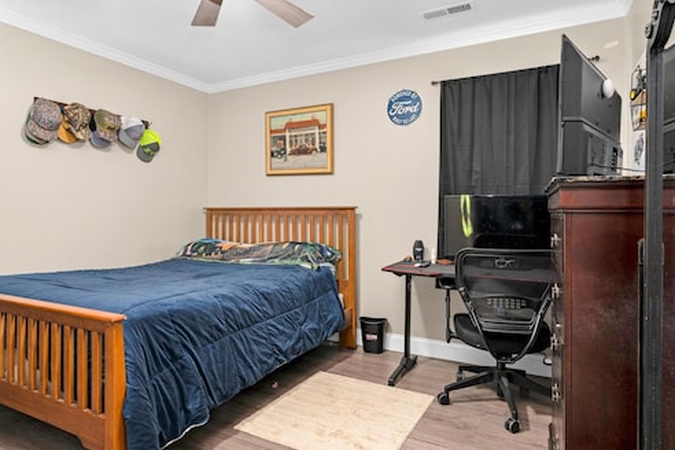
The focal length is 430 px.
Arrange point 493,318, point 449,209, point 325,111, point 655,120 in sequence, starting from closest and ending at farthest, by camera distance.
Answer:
point 655,120 → point 493,318 → point 449,209 → point 325,111

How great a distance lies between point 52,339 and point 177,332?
0.53m

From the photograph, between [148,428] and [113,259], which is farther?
[113,259]

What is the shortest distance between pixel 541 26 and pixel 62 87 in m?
3.58

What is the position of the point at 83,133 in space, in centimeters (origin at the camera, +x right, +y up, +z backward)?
(-200, 72, -328)

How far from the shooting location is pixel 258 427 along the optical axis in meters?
2.36

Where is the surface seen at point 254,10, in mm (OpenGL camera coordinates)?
(-567, 1457, -2880)

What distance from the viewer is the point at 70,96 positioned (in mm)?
3244

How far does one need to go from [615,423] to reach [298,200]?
325 cm

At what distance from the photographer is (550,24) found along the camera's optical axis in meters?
3.10

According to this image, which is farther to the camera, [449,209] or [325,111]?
[325,111]

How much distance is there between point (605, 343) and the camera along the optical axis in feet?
3.77

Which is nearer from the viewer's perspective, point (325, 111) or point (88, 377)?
point (88, 377)

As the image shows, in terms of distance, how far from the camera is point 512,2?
2.86 m

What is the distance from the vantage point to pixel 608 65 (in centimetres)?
299

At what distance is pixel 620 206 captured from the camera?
44.7 inches

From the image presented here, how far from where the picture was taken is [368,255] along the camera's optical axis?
3.81m

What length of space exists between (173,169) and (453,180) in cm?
264

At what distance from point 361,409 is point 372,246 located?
1507 mm

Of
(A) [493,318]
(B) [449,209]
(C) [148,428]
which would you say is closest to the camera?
(C) [148,428]

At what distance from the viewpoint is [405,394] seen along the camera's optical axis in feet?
9.25

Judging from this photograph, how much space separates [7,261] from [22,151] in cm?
77

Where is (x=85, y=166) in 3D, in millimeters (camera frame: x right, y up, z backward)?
(-2024, 468, -3363)
